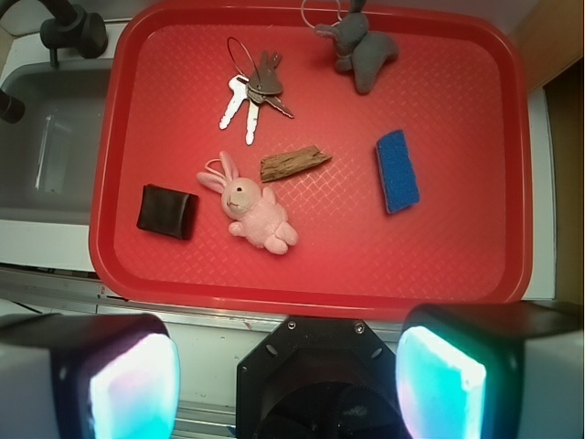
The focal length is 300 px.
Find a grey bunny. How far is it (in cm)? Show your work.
Location: (361, 50)
Edge pixels: (336, 63), (380, 32)
Size in pixels = √((380 − 336)² + (63 − 32)²) = 54 px
Real size ≈ 4.9 cm
Depth = focal length × real size ÷ size in pixels = 300 × 4.9 ÷ 54 = 27.2 cm
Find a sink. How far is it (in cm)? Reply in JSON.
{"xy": [45, 155], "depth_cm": 30.7}
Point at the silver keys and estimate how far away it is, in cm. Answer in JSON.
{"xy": [253, 91], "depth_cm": 29.4}
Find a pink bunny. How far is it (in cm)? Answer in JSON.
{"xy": [251, 205], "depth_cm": 25.7}
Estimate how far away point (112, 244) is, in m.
0.285
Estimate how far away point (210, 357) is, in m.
0.282
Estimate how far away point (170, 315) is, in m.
0.282
